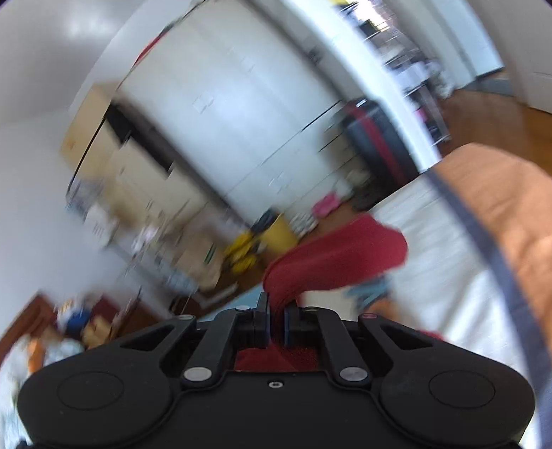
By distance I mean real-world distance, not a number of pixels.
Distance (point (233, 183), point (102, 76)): 1.73 m.
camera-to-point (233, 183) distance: 1.86 m.
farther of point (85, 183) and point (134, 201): Point (134, 201).
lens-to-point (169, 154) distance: 1.53 m.
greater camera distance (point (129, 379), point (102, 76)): Point (102, 76).
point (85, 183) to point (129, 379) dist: 2.28 m.
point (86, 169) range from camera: 1.87 m.
